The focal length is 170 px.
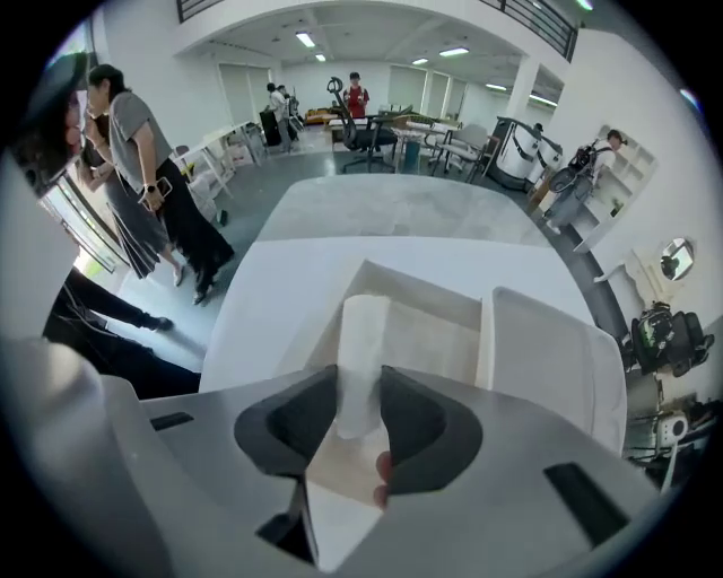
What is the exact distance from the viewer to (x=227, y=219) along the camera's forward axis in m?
1.542

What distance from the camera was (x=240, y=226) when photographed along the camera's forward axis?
1466 millimetres

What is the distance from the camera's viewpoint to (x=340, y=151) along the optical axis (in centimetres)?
229.8

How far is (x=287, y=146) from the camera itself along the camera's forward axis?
2575 millimetres

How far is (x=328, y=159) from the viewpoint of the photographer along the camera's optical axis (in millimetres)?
2148

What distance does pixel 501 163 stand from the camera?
1.775 meters

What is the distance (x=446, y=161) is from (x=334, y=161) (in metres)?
1.531

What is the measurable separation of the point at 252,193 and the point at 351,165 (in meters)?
1.303

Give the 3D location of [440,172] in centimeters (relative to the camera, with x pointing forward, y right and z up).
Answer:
(193.9, 103.6, 154.3)

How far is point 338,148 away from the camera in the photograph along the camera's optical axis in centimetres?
233.7

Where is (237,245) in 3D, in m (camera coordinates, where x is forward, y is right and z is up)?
(1.320, -1.125, 0.370)

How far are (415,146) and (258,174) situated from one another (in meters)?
2.313

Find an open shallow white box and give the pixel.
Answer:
(445, 326)

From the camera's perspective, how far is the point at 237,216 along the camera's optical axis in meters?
1.558
